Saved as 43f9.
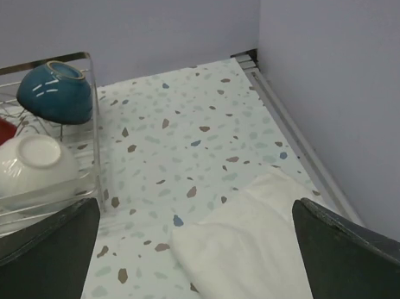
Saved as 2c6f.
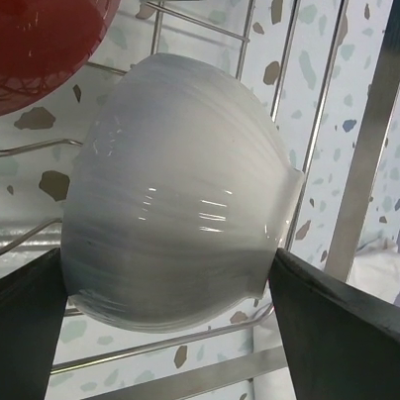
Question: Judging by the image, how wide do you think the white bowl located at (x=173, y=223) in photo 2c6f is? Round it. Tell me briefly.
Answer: Just about 7 centimetres.

